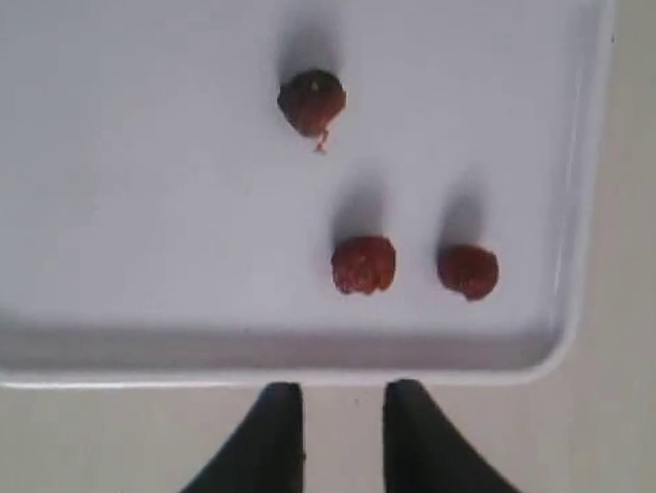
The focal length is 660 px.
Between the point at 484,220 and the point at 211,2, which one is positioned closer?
the point at 211,2

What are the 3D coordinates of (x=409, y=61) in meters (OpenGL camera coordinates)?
(0.034, 0.077, -0.279)

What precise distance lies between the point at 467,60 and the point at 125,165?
149mm

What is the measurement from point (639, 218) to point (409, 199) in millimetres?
123

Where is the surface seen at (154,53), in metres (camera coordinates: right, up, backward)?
(-0.064, 0.071, -0.248)

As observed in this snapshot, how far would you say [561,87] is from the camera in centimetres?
30.3

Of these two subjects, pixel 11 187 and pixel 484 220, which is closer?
pixel 11 187

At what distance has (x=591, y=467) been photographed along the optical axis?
33.1cm

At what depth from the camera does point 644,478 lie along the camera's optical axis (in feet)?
1.120

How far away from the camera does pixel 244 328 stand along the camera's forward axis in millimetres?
270

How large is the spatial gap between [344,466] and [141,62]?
0.604 feet

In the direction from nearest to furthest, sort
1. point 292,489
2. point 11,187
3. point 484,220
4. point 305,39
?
point 292,489 < point 11,187 < point 305,39 < point 484,220

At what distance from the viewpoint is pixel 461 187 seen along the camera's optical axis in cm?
29.3

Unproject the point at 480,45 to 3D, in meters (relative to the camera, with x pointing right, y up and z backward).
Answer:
(0.066, 0.087, -0.288)

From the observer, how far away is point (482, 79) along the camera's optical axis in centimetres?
29.0

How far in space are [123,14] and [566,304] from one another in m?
0.229

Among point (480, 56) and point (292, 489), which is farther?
point (480, 56)

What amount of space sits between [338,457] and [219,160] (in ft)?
0.445

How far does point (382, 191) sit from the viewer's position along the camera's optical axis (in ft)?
0.925

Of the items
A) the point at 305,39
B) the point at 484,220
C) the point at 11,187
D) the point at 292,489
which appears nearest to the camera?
the point at 292,489

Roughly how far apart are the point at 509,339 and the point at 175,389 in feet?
0.496

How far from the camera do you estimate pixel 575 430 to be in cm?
32.5

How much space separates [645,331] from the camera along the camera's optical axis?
0.333 meters
